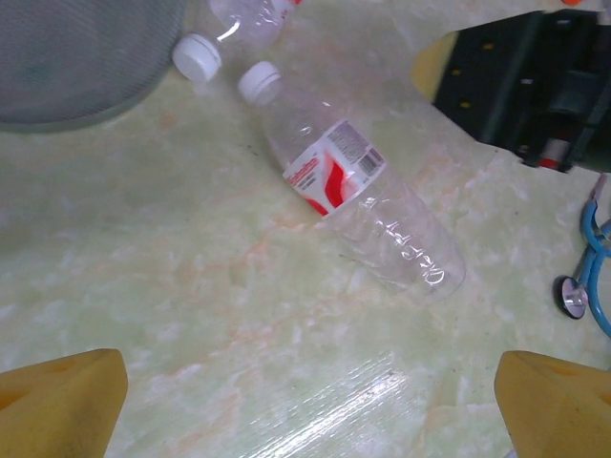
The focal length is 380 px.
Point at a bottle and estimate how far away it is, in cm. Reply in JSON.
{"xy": [331, 166], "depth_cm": 26.5}
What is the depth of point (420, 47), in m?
0.404
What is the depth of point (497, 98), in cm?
17.7
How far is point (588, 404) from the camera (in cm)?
6.4
